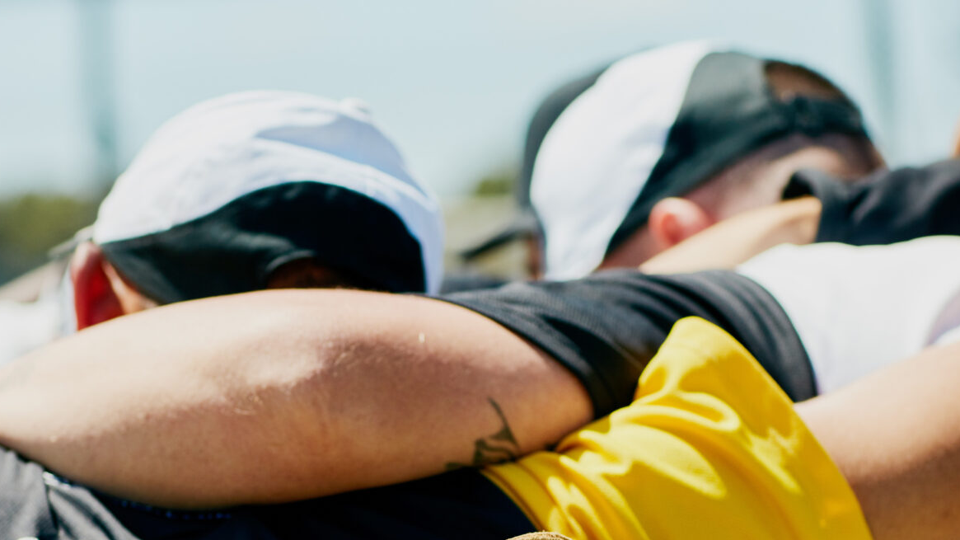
Question: What's the z-distance of the white baseball cap at <650, 144> from the camera? I need it in meters. Answer in JSON.
Answer: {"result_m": 1.4}

